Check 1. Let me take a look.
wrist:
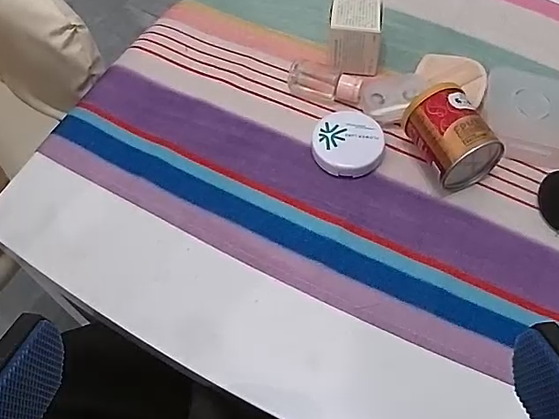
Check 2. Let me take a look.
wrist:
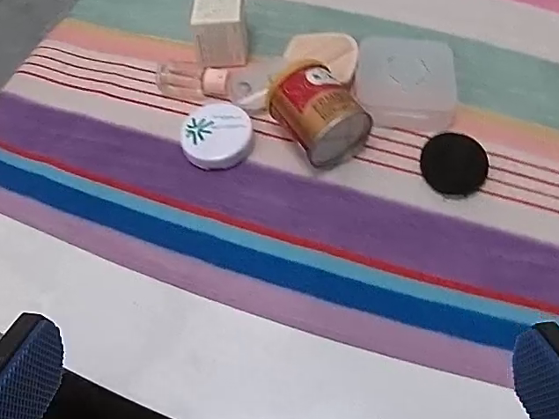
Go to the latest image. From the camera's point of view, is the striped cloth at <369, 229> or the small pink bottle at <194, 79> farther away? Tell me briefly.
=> Looks like the small pink bottle.
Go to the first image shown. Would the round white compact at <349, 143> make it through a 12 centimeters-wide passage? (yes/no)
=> Yes
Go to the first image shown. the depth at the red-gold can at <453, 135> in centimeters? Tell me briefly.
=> Estimated at 36.9 centimeters.
